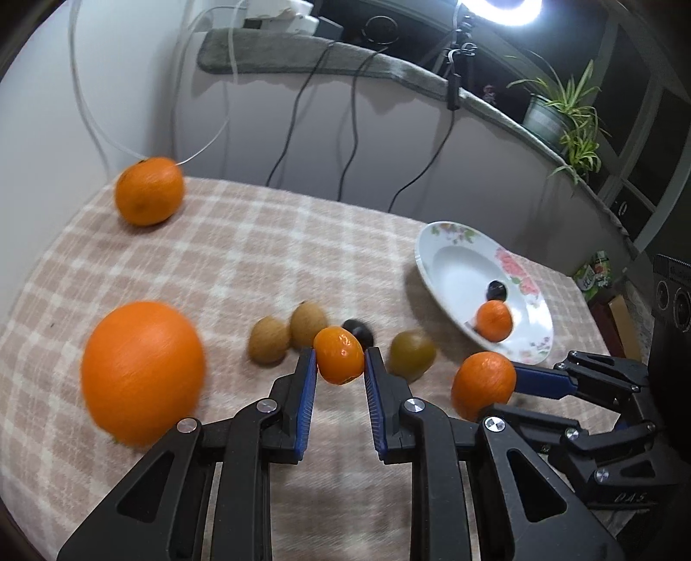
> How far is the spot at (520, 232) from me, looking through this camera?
Estimated at 21.6 in.
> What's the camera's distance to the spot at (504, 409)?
3.7 in, roughly.
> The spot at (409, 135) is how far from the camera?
Roughly 15.5 in.
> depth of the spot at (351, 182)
Depth: 18.4 in.
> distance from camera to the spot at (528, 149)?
Somewhere near 15.2 in.
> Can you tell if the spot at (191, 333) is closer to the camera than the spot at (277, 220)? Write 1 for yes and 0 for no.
1
